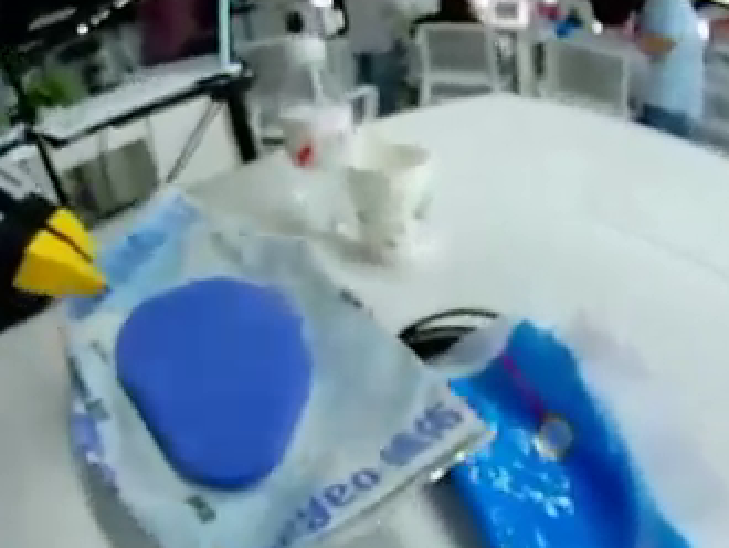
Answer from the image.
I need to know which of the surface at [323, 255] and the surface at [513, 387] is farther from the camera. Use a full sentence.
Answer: From the camera's viewpoint, the farther of the surface at [323, 255] and the surface at [513, 387] is the surface at [323, 255].
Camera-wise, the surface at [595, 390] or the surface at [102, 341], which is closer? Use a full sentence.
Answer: In this photo, of the surface at [595, 390] and the surface at [102, 341], the one closer to the camera is the surface at [595, 390].
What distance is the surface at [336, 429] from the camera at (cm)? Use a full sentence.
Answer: The distance from the camera to the surface at [336, 429] is 15.2 cm.
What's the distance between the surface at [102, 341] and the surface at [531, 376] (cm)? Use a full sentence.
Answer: Going straight from the surface at [102, 341] to the surface at [531, 376] covers 20.3 cm.
